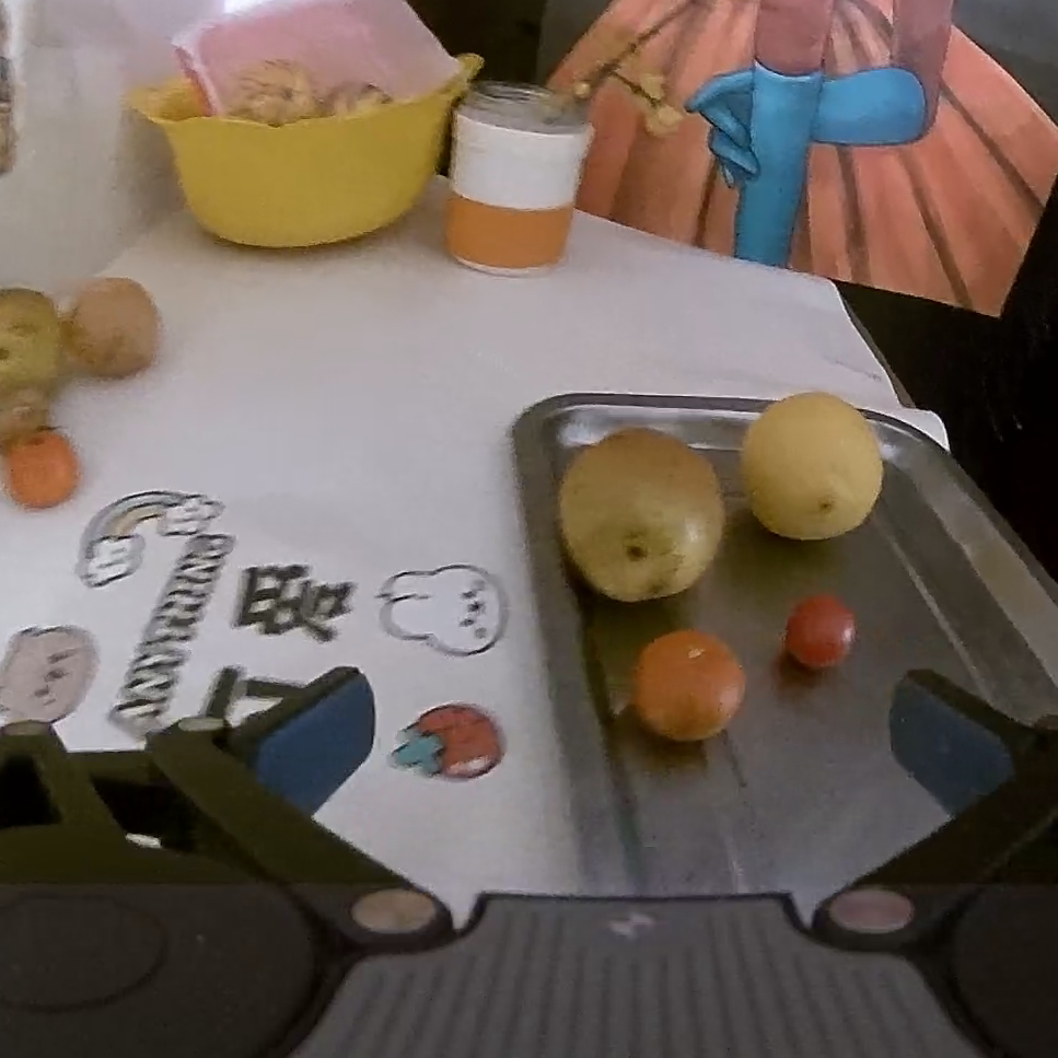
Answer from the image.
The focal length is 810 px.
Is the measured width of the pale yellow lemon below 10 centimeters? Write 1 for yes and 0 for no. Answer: 1
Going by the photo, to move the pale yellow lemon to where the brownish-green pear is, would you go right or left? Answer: left
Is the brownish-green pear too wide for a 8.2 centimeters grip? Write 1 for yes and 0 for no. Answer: 0
